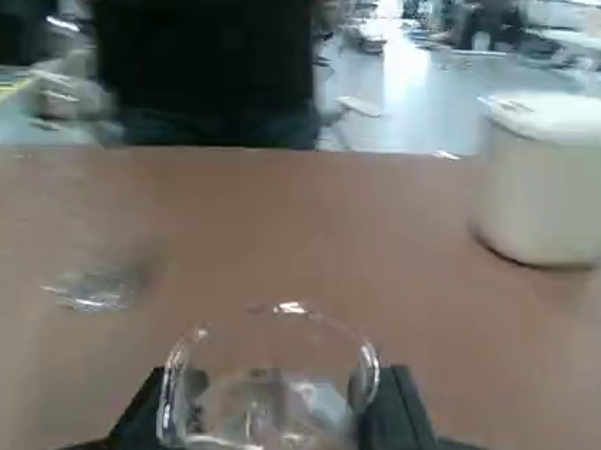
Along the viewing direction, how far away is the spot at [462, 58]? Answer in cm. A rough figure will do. 505 cm.
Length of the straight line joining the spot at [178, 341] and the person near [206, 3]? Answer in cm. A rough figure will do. 58 cm.
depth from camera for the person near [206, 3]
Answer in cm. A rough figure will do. 80 cm.
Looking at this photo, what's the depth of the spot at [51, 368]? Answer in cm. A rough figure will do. 36 cm.
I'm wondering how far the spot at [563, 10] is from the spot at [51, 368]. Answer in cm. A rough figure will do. 551 cm.
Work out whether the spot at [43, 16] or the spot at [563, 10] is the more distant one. The spot at [563, 10].
